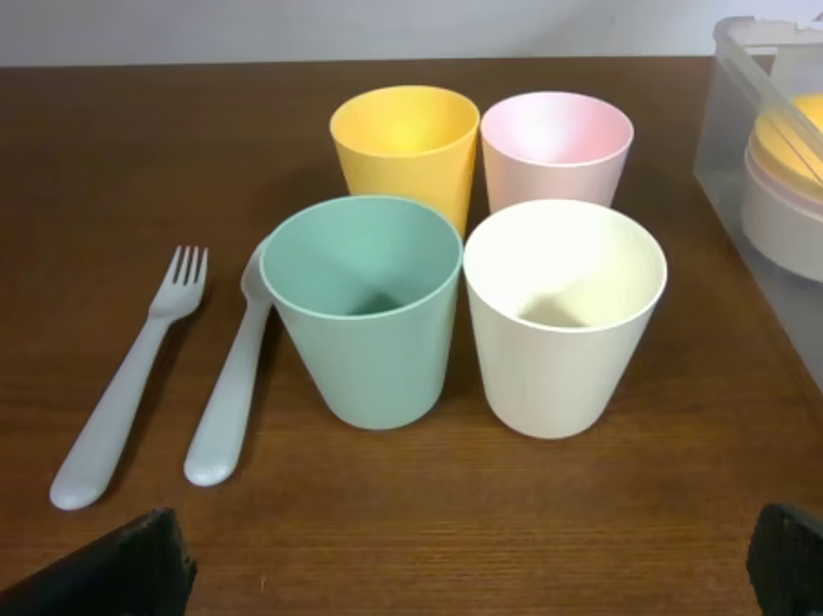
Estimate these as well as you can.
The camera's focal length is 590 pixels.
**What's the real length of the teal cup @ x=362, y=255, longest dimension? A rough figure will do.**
10 cm

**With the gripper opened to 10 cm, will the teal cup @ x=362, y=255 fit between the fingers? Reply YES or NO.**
YES

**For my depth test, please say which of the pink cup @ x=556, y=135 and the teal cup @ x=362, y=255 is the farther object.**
the pink cup

